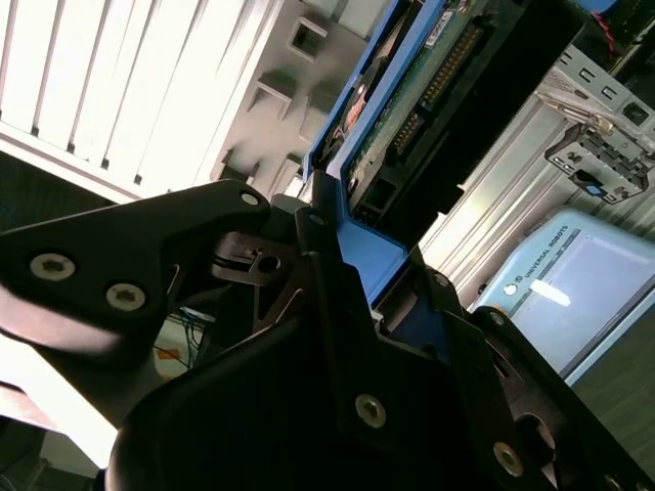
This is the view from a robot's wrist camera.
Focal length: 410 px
What's the range from the camera to point (259, 168) (cm)? Roughly is fine. ~47cm
How far back from the lens is point (534, 321) (cm)? Roughly is fine. ~55cm
How much depth separates point (115, 269) from point (194, 132) (cm)? Roughly is fine. ~39cm
For this photo, is point (616, 316) or point (114, 228) closer to the camera? point (114, 228)
Point (134, 207) is how far from point (194, 132) (cm)? Roughly is fine. ~40cm
In this photo, does point (134, 207) lie less than 5cm from the point the shot was taken from? (Y/N) N
Compute the norm of the vector from point (115, 269) to point (259, 168). Use cm. Roughly is fine. ~41cm
